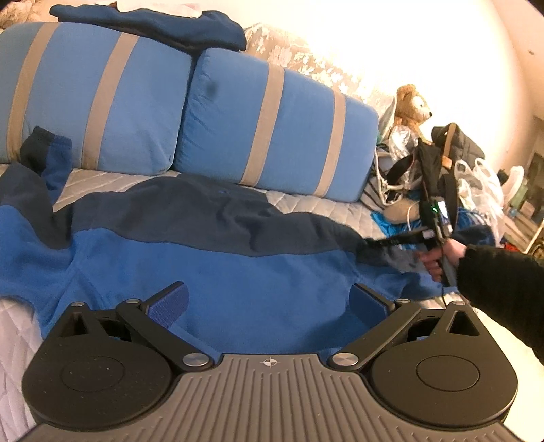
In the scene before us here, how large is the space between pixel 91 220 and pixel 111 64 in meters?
0.34

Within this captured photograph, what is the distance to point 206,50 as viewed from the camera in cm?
47.4

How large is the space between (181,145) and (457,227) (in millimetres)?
823

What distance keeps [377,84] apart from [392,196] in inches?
16.74

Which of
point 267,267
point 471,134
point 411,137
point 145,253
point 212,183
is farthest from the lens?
point 471,134

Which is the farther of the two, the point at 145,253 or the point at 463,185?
the point at 463,185

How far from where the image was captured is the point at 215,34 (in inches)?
18.07

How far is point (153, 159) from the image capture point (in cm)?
49.3

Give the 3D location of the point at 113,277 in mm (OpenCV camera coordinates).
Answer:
(-182, 60, 255)

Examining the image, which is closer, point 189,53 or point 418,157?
point 189,53

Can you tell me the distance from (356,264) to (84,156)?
23.20 inches

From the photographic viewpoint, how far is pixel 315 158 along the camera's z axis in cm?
65.7

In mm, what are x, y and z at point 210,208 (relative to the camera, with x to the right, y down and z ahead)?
(-99, -31, 433)

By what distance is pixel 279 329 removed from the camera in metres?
0.29

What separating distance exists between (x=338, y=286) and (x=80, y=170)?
1.843 feet

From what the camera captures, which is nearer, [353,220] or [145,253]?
[145,253]

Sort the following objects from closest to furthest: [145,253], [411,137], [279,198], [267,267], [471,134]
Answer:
[145,253], [267,267], [279,198], [411,137], [471,134]

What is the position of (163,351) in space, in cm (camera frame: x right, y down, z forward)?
(-3.1, 3.6, 6.3)

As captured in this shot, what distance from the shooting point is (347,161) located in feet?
2.32

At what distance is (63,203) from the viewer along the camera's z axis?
33.4cm

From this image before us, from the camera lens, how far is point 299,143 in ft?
2.05

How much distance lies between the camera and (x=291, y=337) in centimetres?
28.9

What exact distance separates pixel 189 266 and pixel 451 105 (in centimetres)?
160.3
